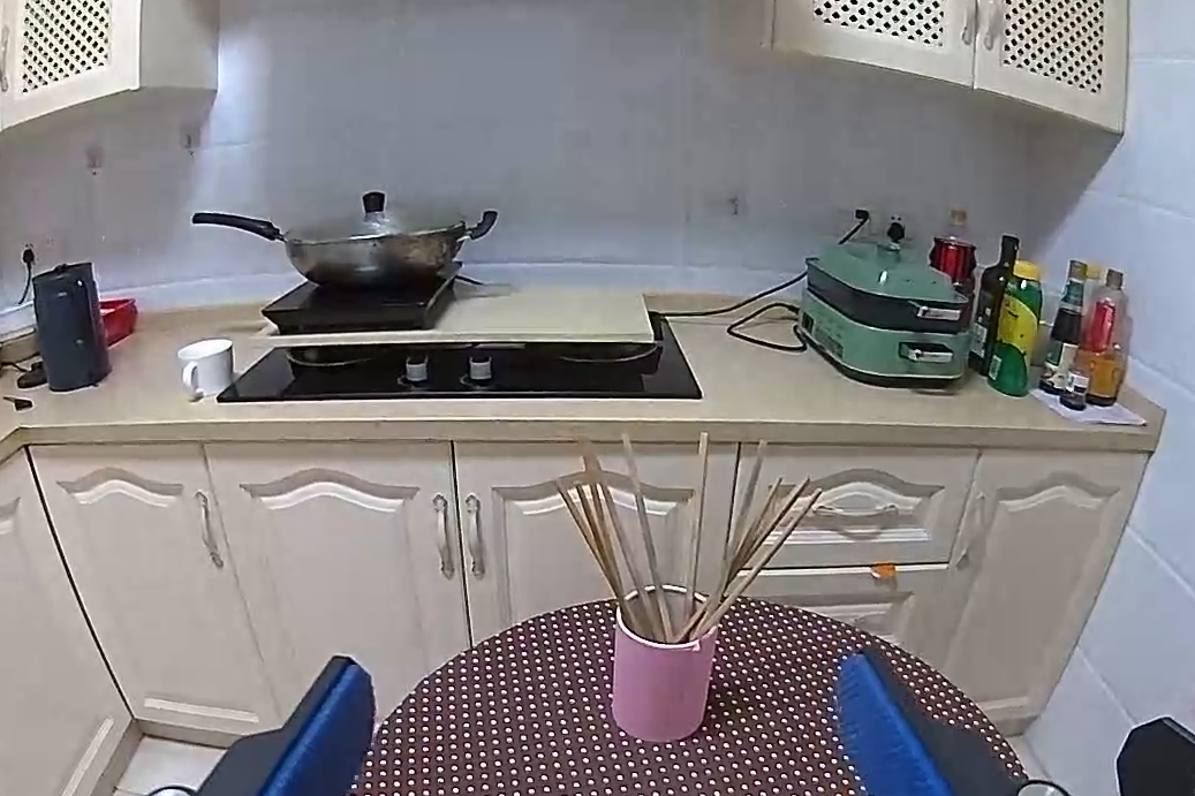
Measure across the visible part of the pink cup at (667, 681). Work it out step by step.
Actual size ~ 7.9 cm
Opposite edges: (612, 673), (709, 688)
Apparent size = sqrt((709 - 612)**2 + (688 - 673)**2) = 98 px
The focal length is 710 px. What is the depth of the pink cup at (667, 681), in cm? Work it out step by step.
Distance from the camera = focal length * actual size / apparent size = 710 * 7.9 / 98 = 57.2 cm
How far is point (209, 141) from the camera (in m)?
1.25
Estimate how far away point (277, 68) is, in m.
1.20
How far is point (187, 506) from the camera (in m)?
1.01
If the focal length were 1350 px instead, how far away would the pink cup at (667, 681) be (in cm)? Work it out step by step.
Distance from the camera = focal length * actual size / apparent size = 1350 * 7.9 / 98 = 108.8 cm
